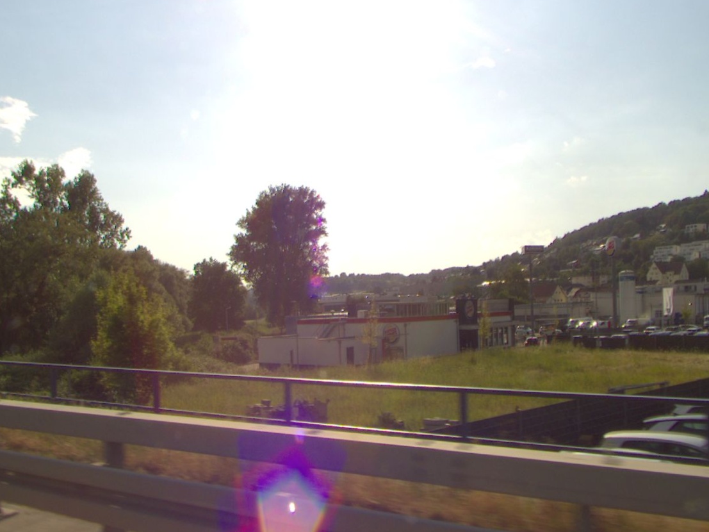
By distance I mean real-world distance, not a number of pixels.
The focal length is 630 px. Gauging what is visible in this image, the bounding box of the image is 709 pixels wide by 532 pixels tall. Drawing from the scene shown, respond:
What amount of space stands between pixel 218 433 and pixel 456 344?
5192 centimetres

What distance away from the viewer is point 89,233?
75376mm

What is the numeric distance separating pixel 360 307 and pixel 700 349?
112 feet

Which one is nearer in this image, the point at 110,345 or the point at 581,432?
the point at 110,345

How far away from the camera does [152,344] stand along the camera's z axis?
1520 cm

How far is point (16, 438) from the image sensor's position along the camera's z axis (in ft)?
21.2

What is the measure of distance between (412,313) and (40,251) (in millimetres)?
42565

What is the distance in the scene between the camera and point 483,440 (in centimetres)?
1388

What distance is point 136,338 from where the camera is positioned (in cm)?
1506

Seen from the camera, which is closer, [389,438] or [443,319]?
[389,438]

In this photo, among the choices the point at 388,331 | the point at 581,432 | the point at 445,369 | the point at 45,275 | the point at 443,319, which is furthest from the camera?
the point at 45,275

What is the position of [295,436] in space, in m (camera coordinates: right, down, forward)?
(-1.74, 4.80, 18.07)

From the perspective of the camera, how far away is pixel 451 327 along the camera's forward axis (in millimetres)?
63808

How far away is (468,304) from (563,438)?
50320mm

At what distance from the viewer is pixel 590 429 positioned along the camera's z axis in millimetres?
16849

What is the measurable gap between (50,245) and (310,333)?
31.3 metres

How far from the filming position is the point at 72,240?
72687 millimetres

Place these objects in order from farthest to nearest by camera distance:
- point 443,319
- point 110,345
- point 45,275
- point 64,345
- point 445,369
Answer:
1. point 45,275
2. point 443,319
3. point 64,345
4. point 445,369
5. point 110,345

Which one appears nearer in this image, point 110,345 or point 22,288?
point 110,345

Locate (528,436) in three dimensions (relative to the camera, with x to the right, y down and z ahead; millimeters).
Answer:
(4113, 3912, 15049)

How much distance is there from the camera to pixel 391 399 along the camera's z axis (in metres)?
26.0

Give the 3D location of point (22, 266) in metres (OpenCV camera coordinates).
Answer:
(-37.94, -0.03, 69.17)

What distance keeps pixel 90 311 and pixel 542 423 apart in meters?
40.8
